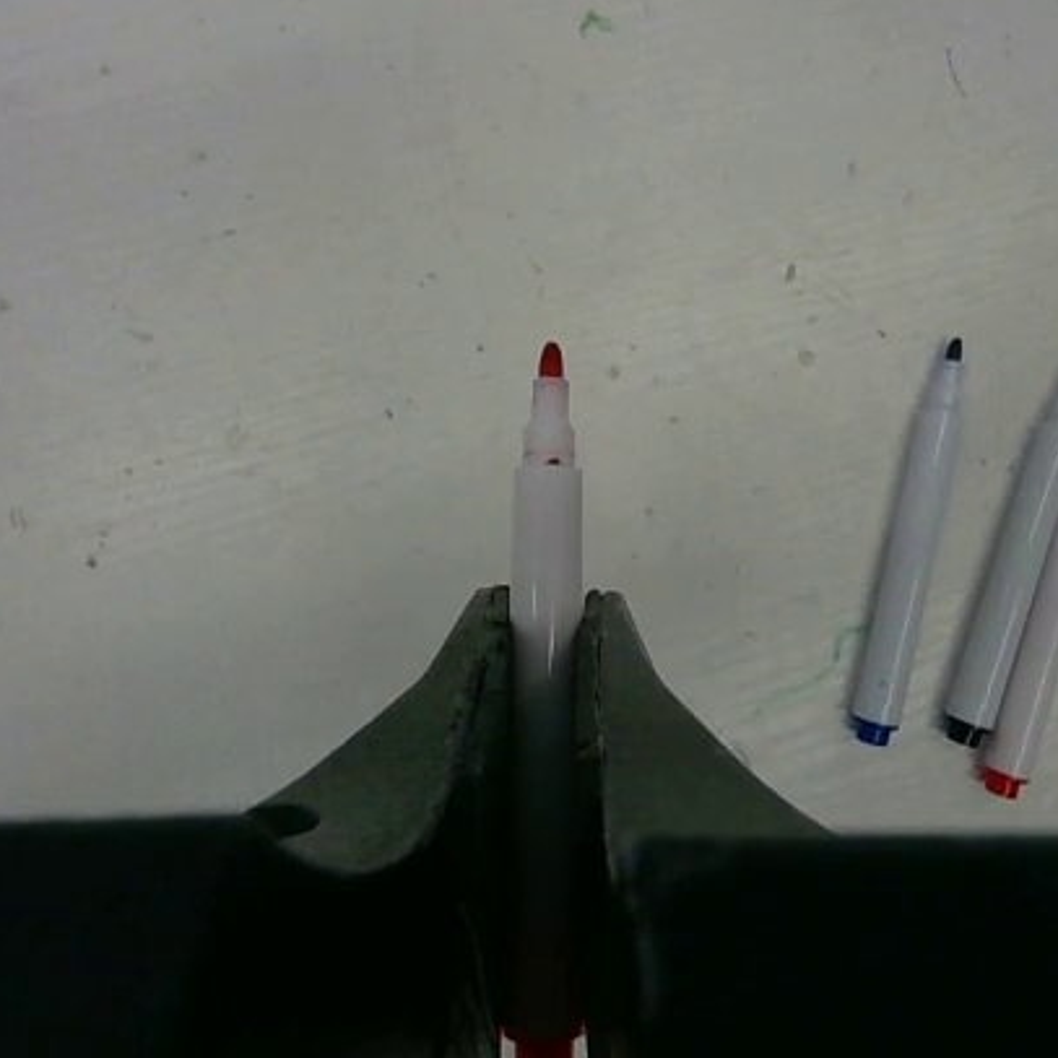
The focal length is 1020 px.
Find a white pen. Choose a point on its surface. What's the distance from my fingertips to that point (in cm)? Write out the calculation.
Where the fingertips would meet: at (571, 610), depth ≈ 14.8 cm
White pen: at (931, 453), depth ≈ 21.8 cm
Ahead = object depth - fingertip depth = 21.8 - 14.8 = 7.0 cm
Right of the fingertips ≈ 7.4 cm
Down from the fingertips ≈ -2.2 cm
Distance = sqrt(ahead^2 + right^2 + down^2) = sqrt(7.0^2 + 7.4^2 + (-2.2)^2) = 10.4 cm
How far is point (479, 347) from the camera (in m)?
0.22
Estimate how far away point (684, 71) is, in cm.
22.1
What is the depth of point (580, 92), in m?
0.22
